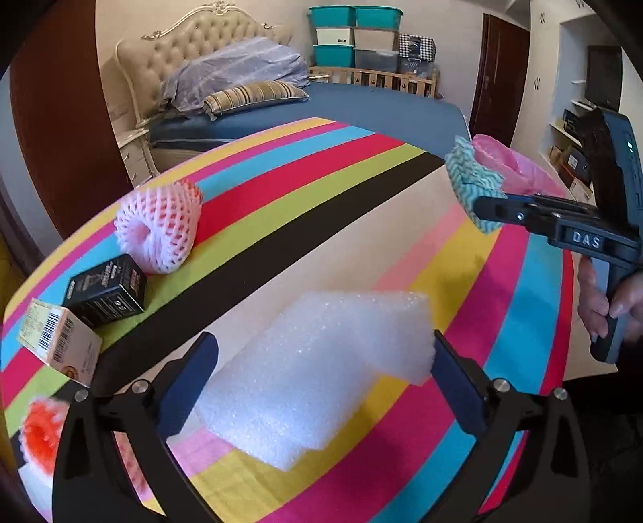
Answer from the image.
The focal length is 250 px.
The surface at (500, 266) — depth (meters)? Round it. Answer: 0.20 m
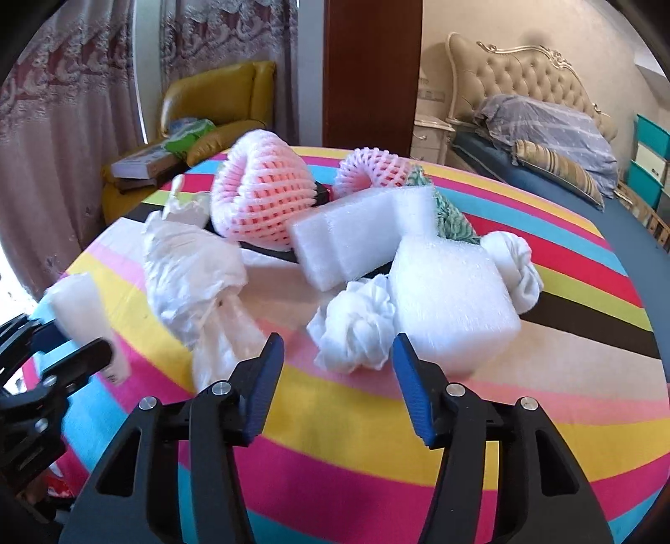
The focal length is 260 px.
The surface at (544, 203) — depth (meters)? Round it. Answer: 0.33 m
